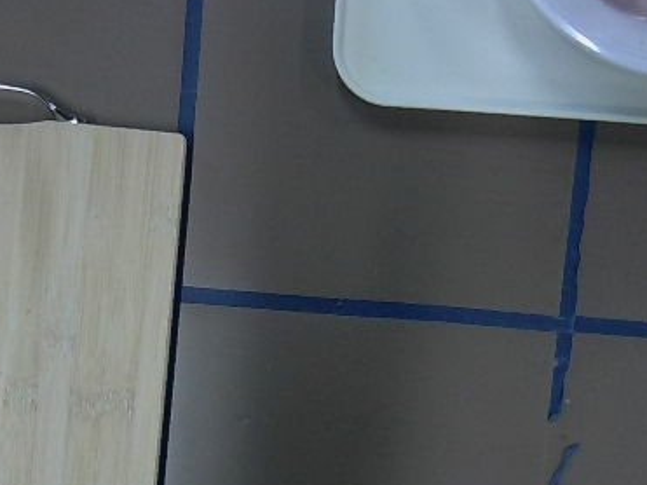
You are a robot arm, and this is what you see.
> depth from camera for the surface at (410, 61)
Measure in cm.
49.7 centimeters
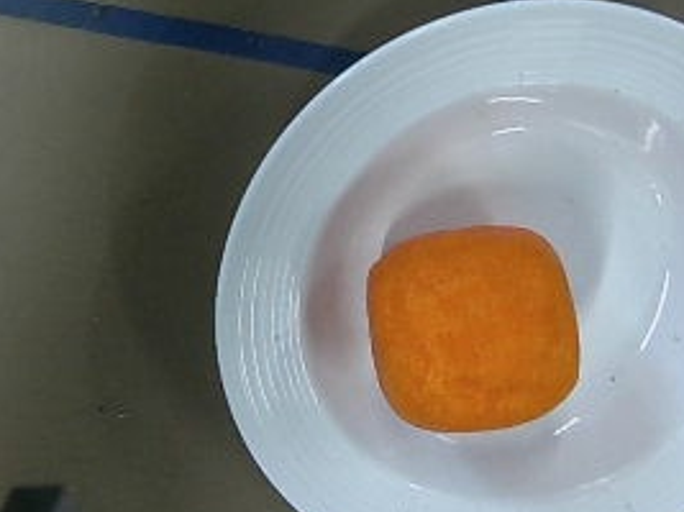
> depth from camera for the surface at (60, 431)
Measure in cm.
45.3 centimeters
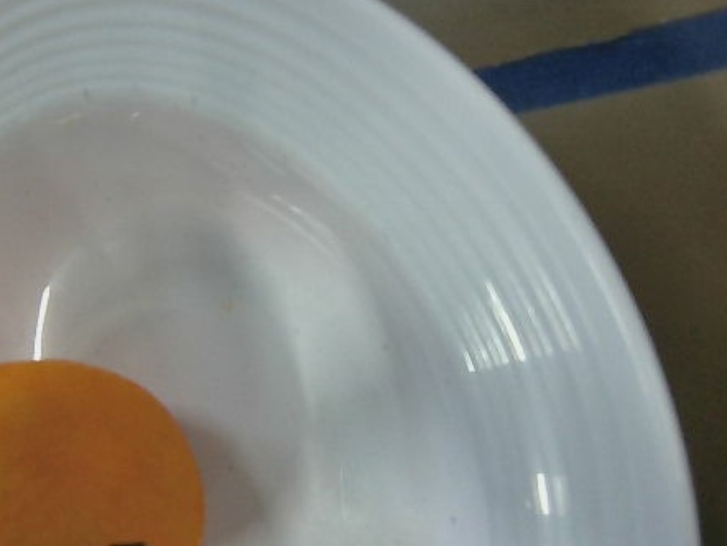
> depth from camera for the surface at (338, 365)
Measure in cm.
16.0 centimeters
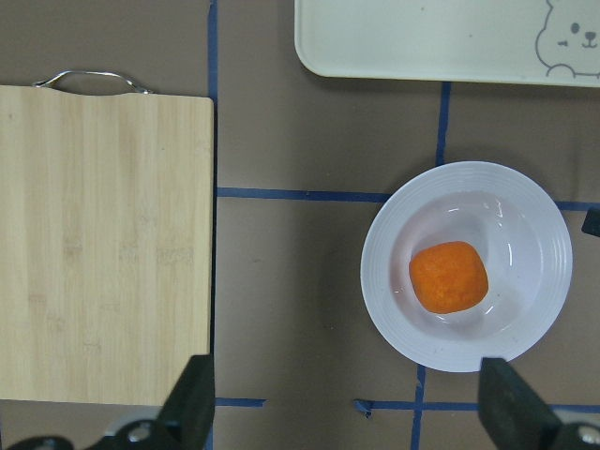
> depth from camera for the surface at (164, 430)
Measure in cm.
10.8 centimeters
